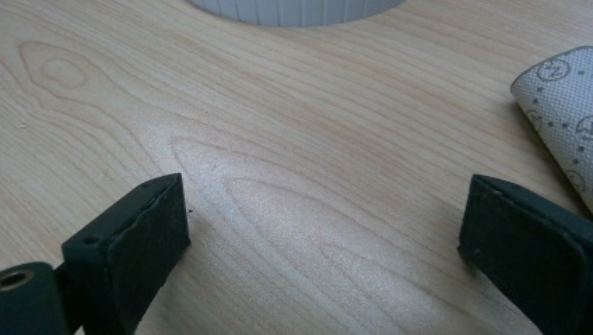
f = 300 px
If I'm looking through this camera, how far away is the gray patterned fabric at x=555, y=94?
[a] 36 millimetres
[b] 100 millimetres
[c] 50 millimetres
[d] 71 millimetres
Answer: [b] 100 millimetres
